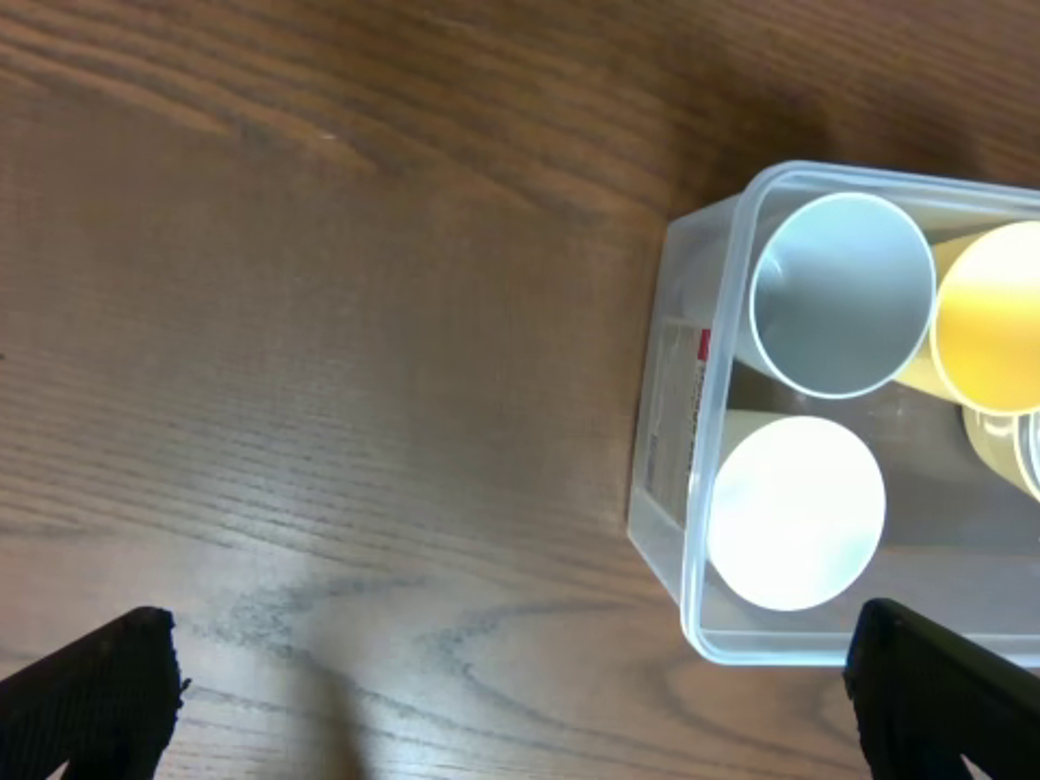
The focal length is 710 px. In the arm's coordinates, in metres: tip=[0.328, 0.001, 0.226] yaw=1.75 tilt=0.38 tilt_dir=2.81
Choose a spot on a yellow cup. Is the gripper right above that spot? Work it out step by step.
Yellow cup: pixel (1017, 332)
Where the gripper would land: (400, 398)
Gap right in the image ~ 0.255 m
Gap up in the image ~ 0.035 m
Image right, in the arm's axes = (cos(yaw), sin(yaw)) = (cos(1.75), sin(1.75)) = (-0.178, 0.984)
Image up, in the arm's axes = (-sin(yaw), cos(yaw)) = (-0.984, -0.178)
Move = gap right * image right + gap up * image up = 0.255 * (-0.178, 0.984) + 0.035 * (-0.984, -0.178) = (-0.080, 0.245) m
Target = tip + move = (0.328, 0.001) + (-0.080, 0.245) = (0.248, 0.246) m
Length of the move = sqrt((-0.080)**2 + 0.245**2) = 0.258 m
Lined up (within 0.02 m)? 0.258 >= 0.02, so no
